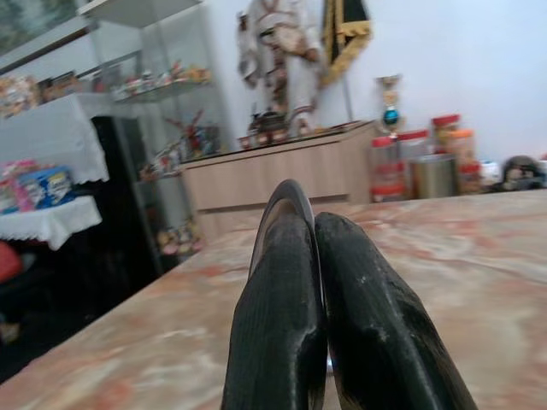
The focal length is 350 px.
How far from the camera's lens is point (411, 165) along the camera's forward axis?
3.731 feet

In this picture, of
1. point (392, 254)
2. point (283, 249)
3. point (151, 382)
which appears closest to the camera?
point (283, 249)

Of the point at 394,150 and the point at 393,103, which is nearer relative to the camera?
the point at 394,150

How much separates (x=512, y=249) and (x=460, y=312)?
169 millimetres

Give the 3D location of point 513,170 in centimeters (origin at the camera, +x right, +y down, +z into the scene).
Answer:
(85.1, -10.0, 120.1)

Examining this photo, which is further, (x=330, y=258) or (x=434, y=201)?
(x=434, y=201)

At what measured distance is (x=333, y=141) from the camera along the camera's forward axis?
94.0 cm

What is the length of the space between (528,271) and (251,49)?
115.6cm

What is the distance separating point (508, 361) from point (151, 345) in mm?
362

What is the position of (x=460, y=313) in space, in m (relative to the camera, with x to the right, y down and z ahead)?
(0.192, 0.117, 0.347)

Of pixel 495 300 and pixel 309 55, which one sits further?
pixel 309 55

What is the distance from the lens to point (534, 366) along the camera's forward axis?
26.7 cm

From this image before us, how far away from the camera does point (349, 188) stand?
0.964 metres

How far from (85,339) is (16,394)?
0.093m

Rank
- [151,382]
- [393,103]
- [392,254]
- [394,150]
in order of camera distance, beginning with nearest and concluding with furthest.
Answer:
1. [151,382]
2. [392,254]
3. [394,150]
4. [393,103]

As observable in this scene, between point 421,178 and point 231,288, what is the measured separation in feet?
2.726

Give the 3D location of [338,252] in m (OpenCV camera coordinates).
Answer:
(0.014, 0.011, 0.074)

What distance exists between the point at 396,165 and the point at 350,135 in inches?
11.01

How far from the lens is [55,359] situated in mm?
422

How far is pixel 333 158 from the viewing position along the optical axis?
95.4 centimetres

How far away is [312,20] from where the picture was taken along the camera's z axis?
1.300 m

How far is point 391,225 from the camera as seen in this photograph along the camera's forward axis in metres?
0.642

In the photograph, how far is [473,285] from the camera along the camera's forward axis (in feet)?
1.283
